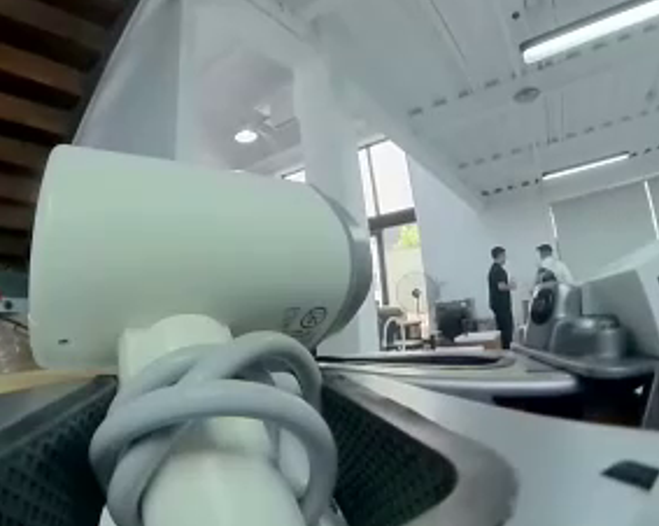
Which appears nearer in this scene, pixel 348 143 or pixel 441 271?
pixel 348 143

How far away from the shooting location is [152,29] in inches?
53.53

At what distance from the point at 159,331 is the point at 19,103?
2.104 meters

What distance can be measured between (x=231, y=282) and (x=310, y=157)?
72.59 inches

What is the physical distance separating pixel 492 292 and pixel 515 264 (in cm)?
101.4

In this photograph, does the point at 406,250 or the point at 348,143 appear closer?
the point at 348,143

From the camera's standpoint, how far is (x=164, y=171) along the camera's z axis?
10.7cm

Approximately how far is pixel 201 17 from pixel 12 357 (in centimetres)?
167.0

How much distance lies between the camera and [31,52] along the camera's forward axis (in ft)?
3.671

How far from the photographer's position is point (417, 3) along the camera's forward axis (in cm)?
183.7

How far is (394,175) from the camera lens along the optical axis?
5722mm

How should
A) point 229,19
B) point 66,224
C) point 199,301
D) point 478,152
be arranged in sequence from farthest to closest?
1. point 478,152
2. point 229,19
3. point 199,301
4. point 66,224

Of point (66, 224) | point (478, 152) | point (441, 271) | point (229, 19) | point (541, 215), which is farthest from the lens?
point (441, 271)

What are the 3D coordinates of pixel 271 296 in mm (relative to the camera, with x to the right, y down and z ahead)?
(-20, 12, 122)

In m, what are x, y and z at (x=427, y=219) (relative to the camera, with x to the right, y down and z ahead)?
(1.750, -0.735, 6.421)

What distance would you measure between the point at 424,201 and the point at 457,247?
0.989 metres

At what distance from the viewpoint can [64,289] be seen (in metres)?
0.082

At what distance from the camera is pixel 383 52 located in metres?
2.270

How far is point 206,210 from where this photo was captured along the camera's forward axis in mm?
109

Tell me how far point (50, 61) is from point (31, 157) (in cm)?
60.3

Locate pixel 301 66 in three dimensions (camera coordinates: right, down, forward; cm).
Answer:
(-11.5, -114.6, 187.5)

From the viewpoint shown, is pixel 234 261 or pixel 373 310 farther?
pixel 373 310

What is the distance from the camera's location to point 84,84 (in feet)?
4.577
